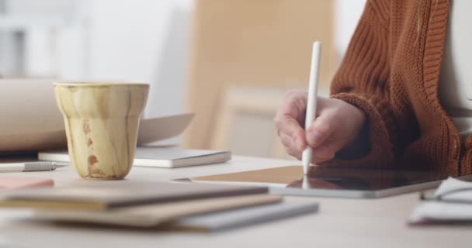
Is the yellow ceramic mug at (102,125) small enough across to fit a 8.1 in opening?
A. Yes
B. No

A. Yes

Identify the one closer to the camera: the yellow ceramic mug at (102,125) or the ribbed knit cuff at (373,132).
A. the ribbed knit cuff
B. the yellow ceramic mug

B. the yellow ceramic mug

Give me the width of the ribbed knit cuff at (373,132), please.
A. 7 in
B. 4 in
C. 2 in

B. 4 in

What is the length of the tablet screen at (328,177) at its widest or tallest, whichever is longer?
A. 5 in
B. 10 in

B. 10 in

